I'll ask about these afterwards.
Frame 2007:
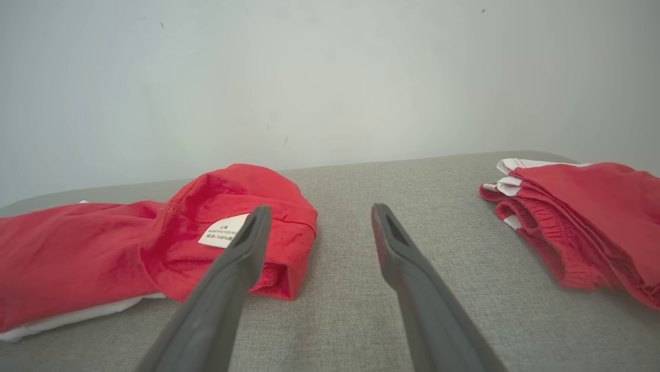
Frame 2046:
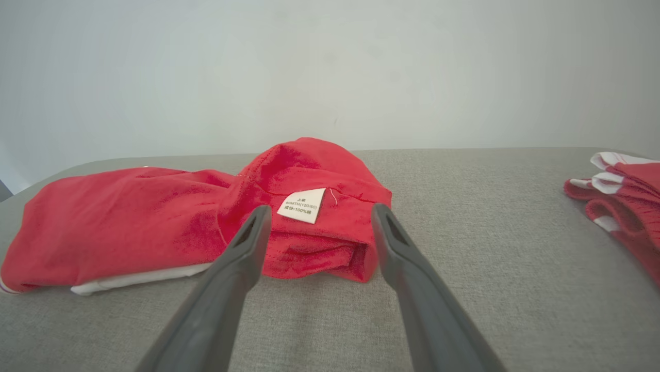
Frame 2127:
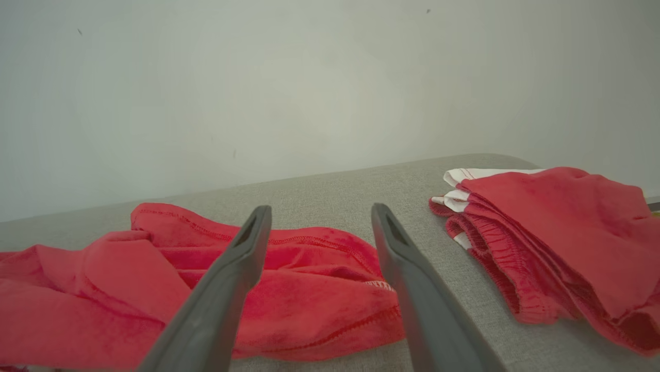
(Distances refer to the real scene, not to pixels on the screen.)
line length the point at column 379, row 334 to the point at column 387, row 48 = 0.472m.
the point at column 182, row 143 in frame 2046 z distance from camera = 0.632m.
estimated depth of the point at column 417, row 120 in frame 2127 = 0.516m.
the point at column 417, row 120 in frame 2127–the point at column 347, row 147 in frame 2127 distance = 0.151m.
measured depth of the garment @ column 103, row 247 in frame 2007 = 0.191m.
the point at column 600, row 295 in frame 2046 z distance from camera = 0.159m.
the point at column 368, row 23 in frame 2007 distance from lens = 0.451m.
